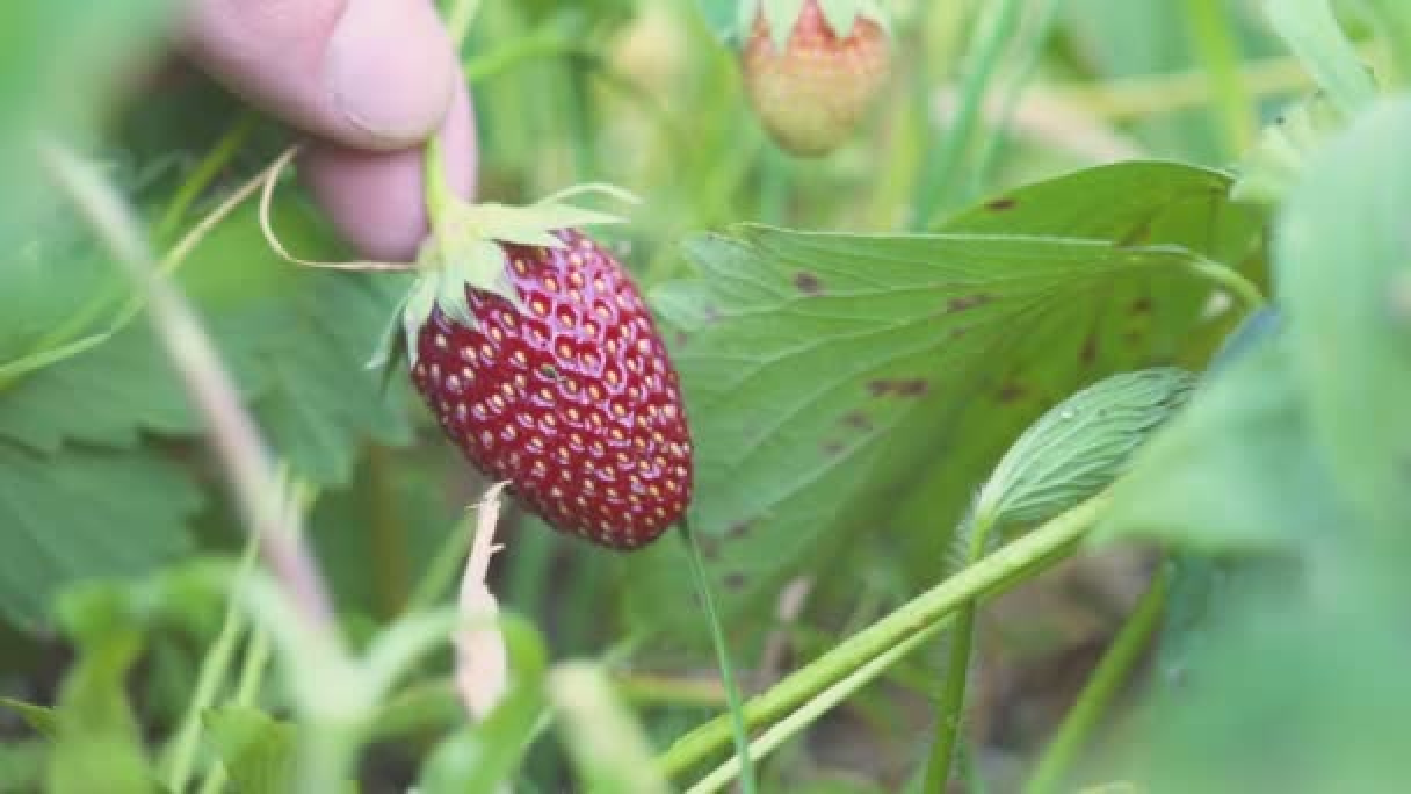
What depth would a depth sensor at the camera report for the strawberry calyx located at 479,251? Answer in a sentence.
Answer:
Along the camera's viewing axis, the strawberry calyx located at 479,251 is 0.222 m out.
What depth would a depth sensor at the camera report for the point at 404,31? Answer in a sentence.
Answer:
Along the camera's viewing axis, the point at 404,31 is 0.226 m out.
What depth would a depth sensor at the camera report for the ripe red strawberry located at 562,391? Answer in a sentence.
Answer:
Along the camera's viewing axis, the ripe red strawberry located at 562,391 is 0.221 m out.
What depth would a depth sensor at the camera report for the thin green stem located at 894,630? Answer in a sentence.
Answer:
Along the camera's viewing axis, the thin green stem located at 894,630 is 0.207 m out.
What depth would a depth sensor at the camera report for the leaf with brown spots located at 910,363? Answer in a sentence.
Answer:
Along the camera's viewing axis, the leaf with brown spots located at 910,363 is 0.234 m out.
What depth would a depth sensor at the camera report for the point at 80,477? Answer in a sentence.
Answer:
Along the camera's viewing axis, the point at 80,477 is 0.257 m out.
